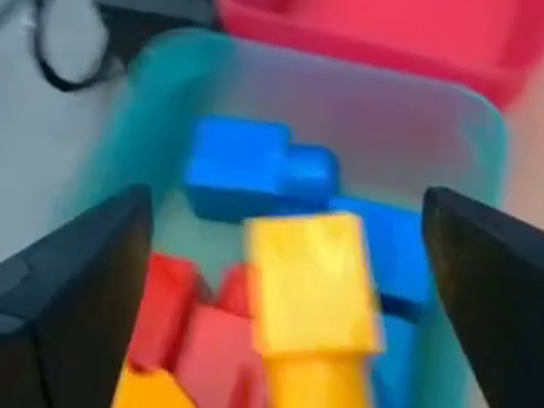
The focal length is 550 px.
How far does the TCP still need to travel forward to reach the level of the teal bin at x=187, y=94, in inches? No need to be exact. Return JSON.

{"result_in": 4}

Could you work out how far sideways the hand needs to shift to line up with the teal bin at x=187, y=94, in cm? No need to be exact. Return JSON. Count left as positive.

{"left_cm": 3}

